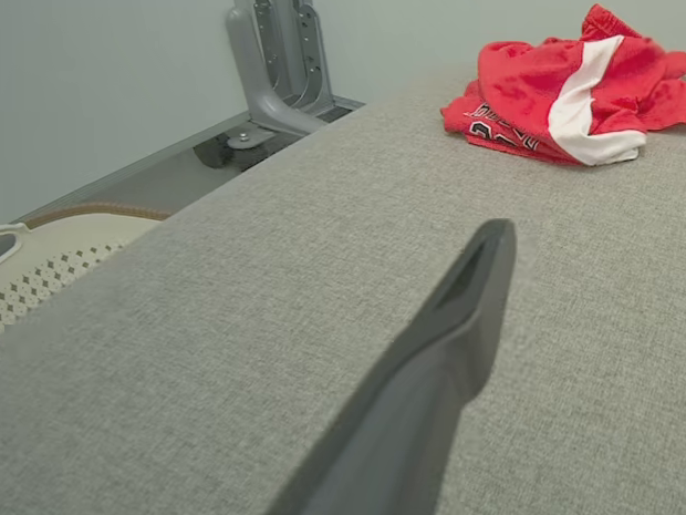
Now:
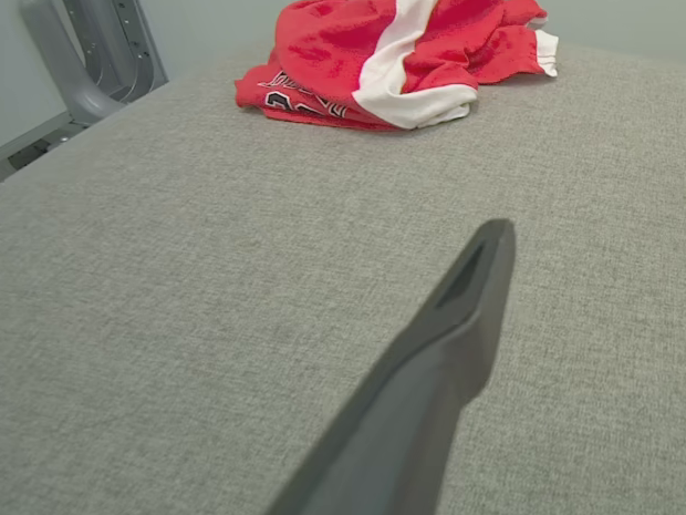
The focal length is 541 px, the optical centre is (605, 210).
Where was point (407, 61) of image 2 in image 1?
[593, 106]
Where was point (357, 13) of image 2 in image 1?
[550, 60]
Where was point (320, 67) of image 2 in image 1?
[517, 104]
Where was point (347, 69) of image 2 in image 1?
[539, 108]
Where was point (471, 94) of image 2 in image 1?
[642, 139]
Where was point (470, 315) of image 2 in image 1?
on the gripper
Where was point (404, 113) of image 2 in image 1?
[589, 151]
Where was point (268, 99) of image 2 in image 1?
[472, 127]
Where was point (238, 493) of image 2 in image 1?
[479, 458]
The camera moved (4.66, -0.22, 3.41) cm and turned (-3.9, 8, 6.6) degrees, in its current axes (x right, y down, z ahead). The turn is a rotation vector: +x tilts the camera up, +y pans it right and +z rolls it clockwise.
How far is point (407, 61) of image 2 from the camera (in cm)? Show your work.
In image 1: (593, 106)
Lens distortion: small
With the camera's turn undone = (593, 106) rotated by (3.9, -8, -6.6) degrees = (502, 72)
Disparity in x = 502 − 407 = 95 px
Pixels from centre = 502 − 605 = -103 px
Depth = (focal length × move right − pixels from centre × move ahead) ÷ disparity = (541 × 4.66 − (-103) × 3.41) ÷ 95 = (2521.06 − (-351.23)) ÷ 95 = 2872.29 ÷ 95 = 30.2 cm
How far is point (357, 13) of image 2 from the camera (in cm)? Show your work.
In image 1: (550, 60)
Lens distortion: small
With the camera's turn undone = (550, 60) rotated by (3.9, -8, -6.6) degrees = (450, 27)
Disparity in x = 450 − 357 = 93 px
Pixels from centre = 450 − 605 = -155 px
Depth = (focal length × move right − pixels from centre × move ahead) ÷ disparity = (541 × 4.66 − (-155) × 3.41) ÷ 93 = (2521.06 − (-528.55)) ÷ 93 = 3049.61 ÷ 93 = 32.8 cm
